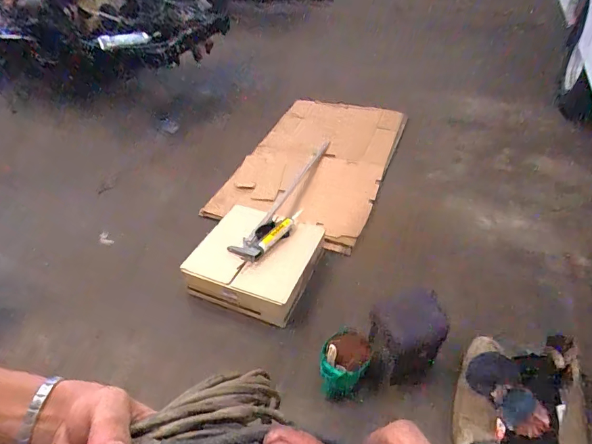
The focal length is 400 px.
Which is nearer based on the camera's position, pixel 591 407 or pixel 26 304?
pixel 591 407

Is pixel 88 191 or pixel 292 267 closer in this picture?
pixel 292 267

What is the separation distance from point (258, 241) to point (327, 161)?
38.25 inches

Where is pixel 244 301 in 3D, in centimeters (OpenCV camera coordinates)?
(-21.2, 32.8, 166.2)

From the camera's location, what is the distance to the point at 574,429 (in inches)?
48.42

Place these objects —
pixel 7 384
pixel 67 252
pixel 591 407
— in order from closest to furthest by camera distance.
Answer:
pixel 7 384 → pixel 591 407 → pixel 67 252

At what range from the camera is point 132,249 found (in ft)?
6.332

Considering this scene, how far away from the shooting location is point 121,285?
1.840 m

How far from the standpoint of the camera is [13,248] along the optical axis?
1806 mm

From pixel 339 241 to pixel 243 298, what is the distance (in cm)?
60.8

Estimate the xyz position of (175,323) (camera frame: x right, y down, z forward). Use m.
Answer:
(-0.535, 0.449, 1.788)

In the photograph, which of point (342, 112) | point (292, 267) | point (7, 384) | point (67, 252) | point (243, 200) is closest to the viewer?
point (7, 384)

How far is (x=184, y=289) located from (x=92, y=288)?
17.36 inches

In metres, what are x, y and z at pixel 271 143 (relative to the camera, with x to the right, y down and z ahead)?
(-0.162, -0.521, 2.679)

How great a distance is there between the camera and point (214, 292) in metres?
1.712

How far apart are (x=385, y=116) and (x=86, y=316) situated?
1.989m

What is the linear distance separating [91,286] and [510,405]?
1.742 m

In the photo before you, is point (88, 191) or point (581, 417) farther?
point (88, 191)

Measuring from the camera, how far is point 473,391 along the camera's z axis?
1.366 m

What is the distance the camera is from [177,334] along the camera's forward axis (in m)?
1.779

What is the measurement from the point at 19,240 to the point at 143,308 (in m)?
0.647

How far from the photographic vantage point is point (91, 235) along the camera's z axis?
6.357 ft

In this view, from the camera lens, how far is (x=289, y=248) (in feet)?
5.717
